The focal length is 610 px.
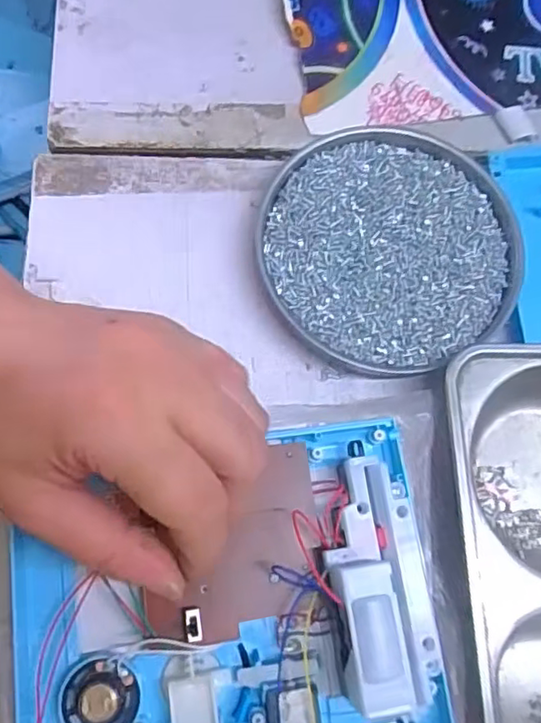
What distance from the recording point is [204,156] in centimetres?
34.8

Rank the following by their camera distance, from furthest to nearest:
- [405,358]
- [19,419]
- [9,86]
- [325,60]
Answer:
[9,86] > [325,60] > [405,358] > [19,419]

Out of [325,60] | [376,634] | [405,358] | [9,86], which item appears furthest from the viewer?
[9,86]

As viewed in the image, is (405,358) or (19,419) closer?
(19,419)

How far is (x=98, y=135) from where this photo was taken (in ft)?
1.12

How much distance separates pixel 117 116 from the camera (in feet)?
1.14

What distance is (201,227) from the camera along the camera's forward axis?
33.7 centimetres

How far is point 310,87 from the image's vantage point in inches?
14.07

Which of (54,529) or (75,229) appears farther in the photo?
(75,229)

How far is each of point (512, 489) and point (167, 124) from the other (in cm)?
27.1

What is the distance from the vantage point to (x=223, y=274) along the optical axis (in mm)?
330

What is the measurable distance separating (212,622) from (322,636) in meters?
0.05

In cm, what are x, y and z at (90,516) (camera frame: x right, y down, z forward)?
(-5.8, 5.0, 19.7)

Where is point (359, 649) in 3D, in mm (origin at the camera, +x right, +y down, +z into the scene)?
(32, 102, 217)

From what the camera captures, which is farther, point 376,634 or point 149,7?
point 149,7

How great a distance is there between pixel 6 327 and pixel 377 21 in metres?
0.29

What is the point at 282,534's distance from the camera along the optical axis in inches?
9.97

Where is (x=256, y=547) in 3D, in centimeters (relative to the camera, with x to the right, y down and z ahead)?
(-0.6, 7.6, 25.1)

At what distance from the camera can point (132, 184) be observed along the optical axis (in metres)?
0.34

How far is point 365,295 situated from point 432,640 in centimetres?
16.7

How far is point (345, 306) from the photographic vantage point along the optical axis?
0.32m

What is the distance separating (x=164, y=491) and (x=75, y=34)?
0.31 meters

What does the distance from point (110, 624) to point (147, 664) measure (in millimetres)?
22
